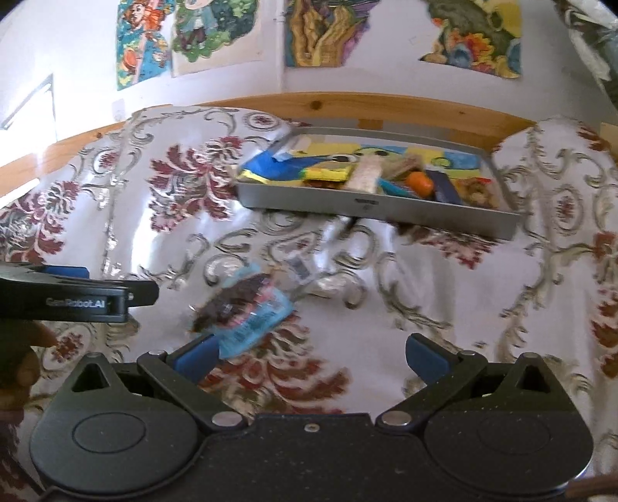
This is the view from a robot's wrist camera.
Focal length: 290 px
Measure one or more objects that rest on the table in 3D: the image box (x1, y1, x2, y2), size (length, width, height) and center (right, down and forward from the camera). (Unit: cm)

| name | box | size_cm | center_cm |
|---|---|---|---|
| blue plastic snack package | [193, 264, 294, 359] | [7.8, 5.0, 4.0] | [-6.0, 5.6, 24.9] |

